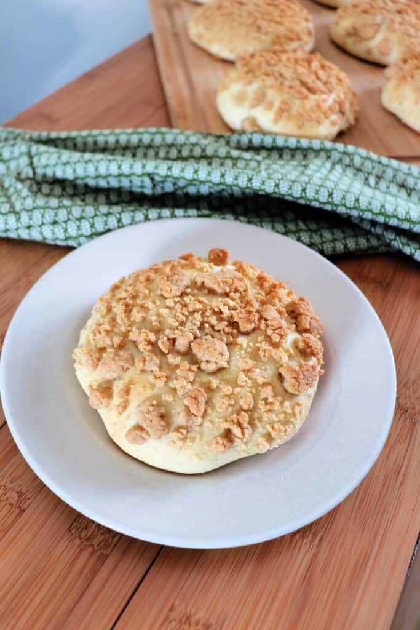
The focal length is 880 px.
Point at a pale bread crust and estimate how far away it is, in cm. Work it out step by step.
Pixel: (219, 378)
Opposite edges: (75, 370), (321, 357)
Span in the image = sqrt((321 - 75)^2 + (370 - 357)^2) = 246 px
Physical span ≈ 11.4 cm
Depth = focal length * physical span / span in the image = 880 * 11.4 / 246 = 40.8 cm
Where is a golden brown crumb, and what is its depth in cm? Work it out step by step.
Pixel: (305, 317)
Opposite edges: (291, 301), (319, 334)
Span in the image = sqrt((319 - 291)^2 + (334 - 301)^2) = 43 px
Physical span ≈ 2.1 cm
Depth = focal length * physical span / span in the image = 880 * 2.1 / 43 = 43.0 cm
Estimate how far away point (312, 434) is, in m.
0.401
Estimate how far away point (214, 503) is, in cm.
37.5
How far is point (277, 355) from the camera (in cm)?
40.9
